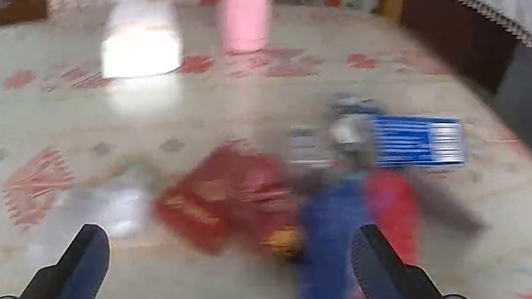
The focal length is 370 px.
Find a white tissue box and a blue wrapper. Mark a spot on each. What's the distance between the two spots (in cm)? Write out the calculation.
White tissue box: pixel (142, 43), depth ~ 43.8 cm
Blue wrapper: pixel (330, 259), depth ~ 21.0 cm
Difference across the image ~ 25.1 cm
Depth difference = 43.8 - 21.0 = 22.8 cm
Distance = sqrt(difference across the image**2 + depth difference**2) = sqrt(25.1**2 + 22.8**2) = 33.9 cm
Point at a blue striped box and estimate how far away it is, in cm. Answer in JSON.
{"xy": [420, 142], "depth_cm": 30.9}
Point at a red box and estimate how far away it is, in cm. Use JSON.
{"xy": [217, 211], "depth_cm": 26.4}
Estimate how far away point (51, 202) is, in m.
0.29
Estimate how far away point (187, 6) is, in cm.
68.2
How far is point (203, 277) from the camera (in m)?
0.24
